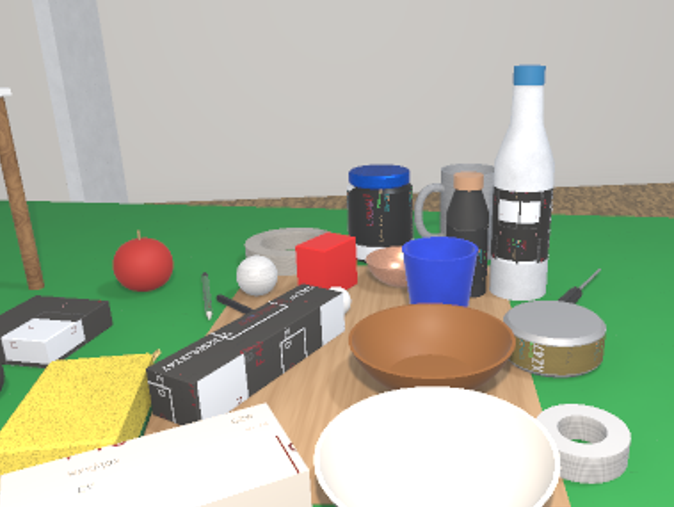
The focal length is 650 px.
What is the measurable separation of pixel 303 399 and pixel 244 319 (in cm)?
9.1

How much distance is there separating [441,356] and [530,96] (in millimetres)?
261

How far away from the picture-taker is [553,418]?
42.2 cm

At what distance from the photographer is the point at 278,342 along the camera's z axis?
52.7cm

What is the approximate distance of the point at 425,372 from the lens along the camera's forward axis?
1.706ft

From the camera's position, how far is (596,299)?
2.130ft

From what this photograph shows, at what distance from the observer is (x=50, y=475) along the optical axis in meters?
0.305

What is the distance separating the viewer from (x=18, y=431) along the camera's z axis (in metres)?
0.417

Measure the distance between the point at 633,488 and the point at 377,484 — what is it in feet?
0.517

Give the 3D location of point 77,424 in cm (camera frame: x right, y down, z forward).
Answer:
(-16.1, 10.7, 42.0)

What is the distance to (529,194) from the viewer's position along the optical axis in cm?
61.9

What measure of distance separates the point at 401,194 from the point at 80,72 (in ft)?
7.049

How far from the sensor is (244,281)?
26.87 inches

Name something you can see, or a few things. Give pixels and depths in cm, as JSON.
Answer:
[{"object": "box", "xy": [41, 329], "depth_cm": 58.5}, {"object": "bowl", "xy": [431, 346], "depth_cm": 55.2}, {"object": "ball", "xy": [256, 274], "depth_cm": 67.9}]

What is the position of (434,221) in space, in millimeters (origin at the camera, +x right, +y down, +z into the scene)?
(144, -47, 942)
